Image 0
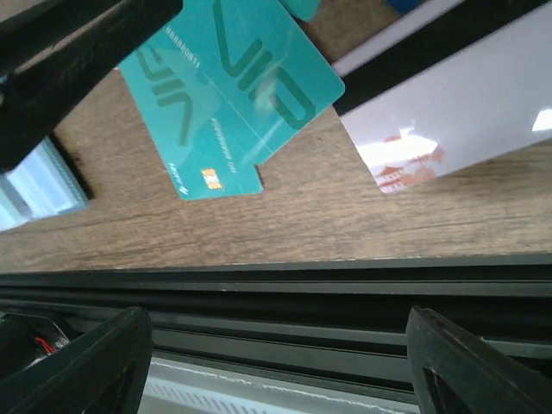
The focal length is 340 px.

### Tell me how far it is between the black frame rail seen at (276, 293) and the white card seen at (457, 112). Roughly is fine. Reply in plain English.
Roughly 0.14 m in a straight line.

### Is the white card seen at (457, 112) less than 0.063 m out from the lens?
No

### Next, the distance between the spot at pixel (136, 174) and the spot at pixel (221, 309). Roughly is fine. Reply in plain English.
Around 0.11 m, point to point.

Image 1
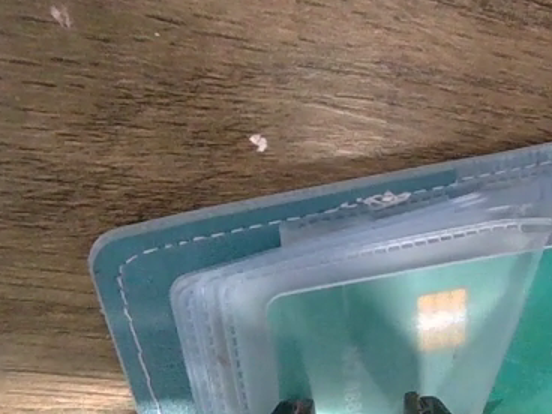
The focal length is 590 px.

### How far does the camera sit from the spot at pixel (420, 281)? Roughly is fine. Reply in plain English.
It's about 0.09 m away.

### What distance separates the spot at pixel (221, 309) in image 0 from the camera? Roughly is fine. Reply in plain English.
It's about 0.24 m away.

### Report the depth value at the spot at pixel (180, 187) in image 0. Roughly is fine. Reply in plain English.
Its depth is about 0.18 m.

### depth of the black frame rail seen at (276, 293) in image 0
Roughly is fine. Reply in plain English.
Roughly 0.20 m from the viewpoint.

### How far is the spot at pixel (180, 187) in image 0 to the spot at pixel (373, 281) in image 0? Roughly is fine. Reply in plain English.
Best guess: 0.11 m.

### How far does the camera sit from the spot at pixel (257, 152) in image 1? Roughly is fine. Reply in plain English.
Roughly 0.09 m from the viewpoint.

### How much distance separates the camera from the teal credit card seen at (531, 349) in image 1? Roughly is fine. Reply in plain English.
Approximately 0.10 m.

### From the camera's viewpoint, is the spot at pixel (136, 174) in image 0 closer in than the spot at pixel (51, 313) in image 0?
Yes

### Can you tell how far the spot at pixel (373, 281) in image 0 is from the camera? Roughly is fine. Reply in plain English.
0.17 m.

